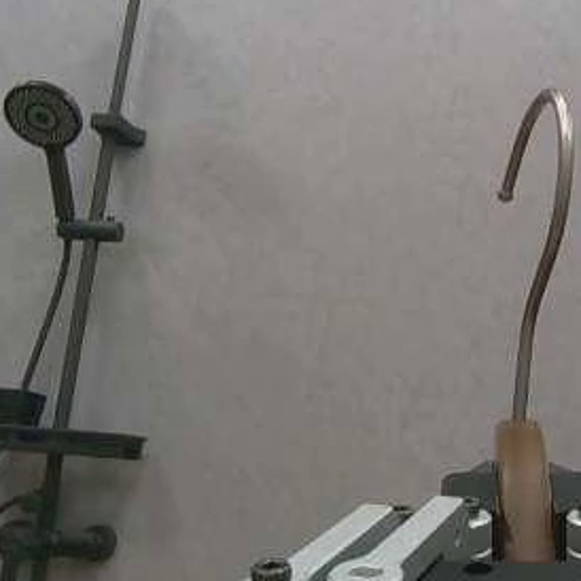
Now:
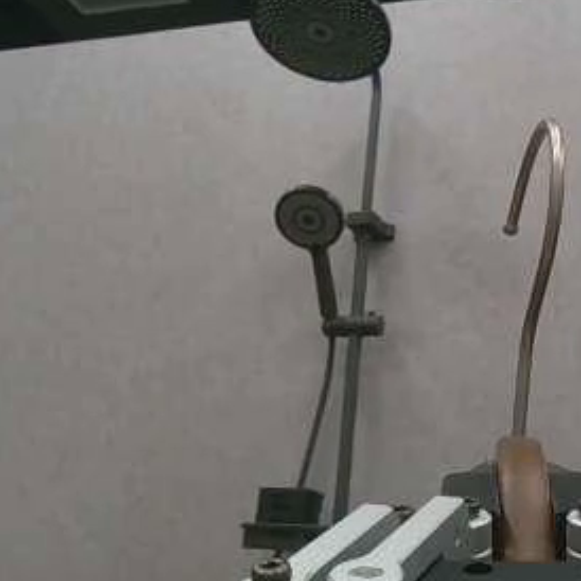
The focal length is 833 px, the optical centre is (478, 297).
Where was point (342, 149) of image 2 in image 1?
[95, 44]
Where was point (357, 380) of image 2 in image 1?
[89, 285]
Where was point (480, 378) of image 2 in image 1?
[217, 292]
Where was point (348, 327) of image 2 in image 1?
[86, 231]
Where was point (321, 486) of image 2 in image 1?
[44, 388]
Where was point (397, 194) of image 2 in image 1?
[151, 99]
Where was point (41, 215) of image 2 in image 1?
out of view
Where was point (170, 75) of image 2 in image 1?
out of view
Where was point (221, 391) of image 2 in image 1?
out of view
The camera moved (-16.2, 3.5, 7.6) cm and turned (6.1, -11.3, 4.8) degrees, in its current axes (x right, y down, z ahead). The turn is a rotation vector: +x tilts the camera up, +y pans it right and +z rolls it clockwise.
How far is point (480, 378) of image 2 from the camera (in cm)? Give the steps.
Match in image 1: (217, 292)
Lens distortion: small
Corrected for the turn = (217, 292) rotated by (-6.1, 11.3, -4.8) degrees = (392, 394)
Disparity in x = 392 - 480 = -88 px
Pixels from centre = 392 - 478 = -86 px
Depth = (focal length × move right - pixels from centre × move ahead) / disparity = (833 × (-16.2) - (-86) × 7.6) / (-88) = (-13494.6 - (-653.6)) / (-88) = -12841 / (-88) = 145.9 cm
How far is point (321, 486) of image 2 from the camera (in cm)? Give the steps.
Match in image 1: (44, 388)
Lens distortion: small
Corrected for the turn = (44, 388) rotated by (-6.1, 11.3, -4.8) degrees = (242, 496)
Disparity in x = 242 - 321 = -79 px
Pixels from centre = 242 - 478 = -236 px
Depth = (focal length × move right - pixels from centre × move ahead) / disparity = (833 × (-16.2) - (-236) × 7.6) / (-79) = (-13494.6 - (-1793.6)) / (-79) = -11701 / (-79) = 148.1 cm
